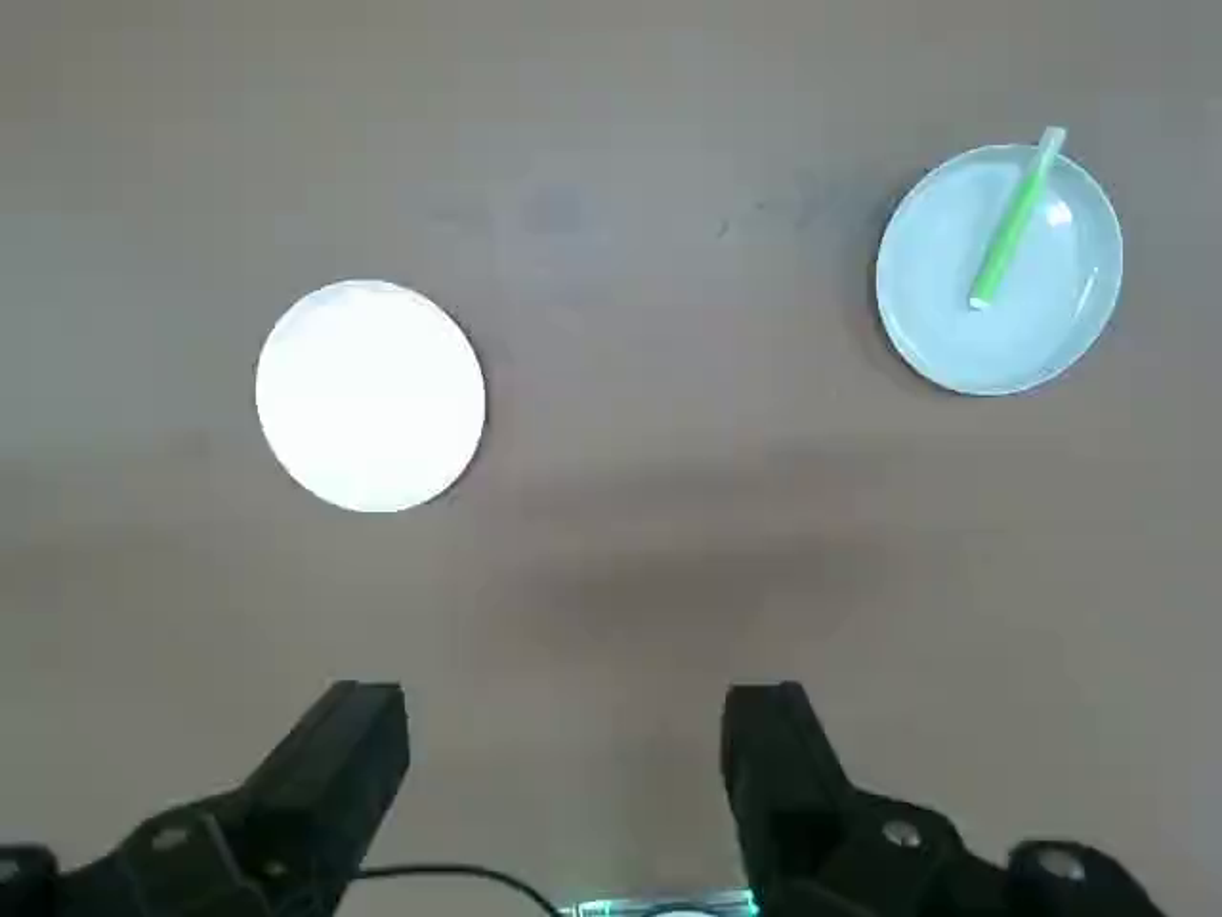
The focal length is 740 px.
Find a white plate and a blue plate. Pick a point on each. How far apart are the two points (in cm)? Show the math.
White plate: at (371, 394), depth ≈ 59.9 cm
Blue plate: at (936, 289), depth ≈ 57.0 cm
Offset in the image plane ≈ 45.4 cm
Depth offset = 59.9 - 57.0 = 2.9 cm
Straight-line distance = sqrt(offset in the image plane^2 + depth offset^2) = sqrt(45.4^2 + 2.9^2) = 45.5 cm
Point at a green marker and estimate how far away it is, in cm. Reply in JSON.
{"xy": [1018, 218], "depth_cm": 54.6}
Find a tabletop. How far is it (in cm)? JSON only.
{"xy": [613, 591], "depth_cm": 62.6}
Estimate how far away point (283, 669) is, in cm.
64.8
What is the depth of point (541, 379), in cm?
59.6
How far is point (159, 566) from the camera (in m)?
0.634
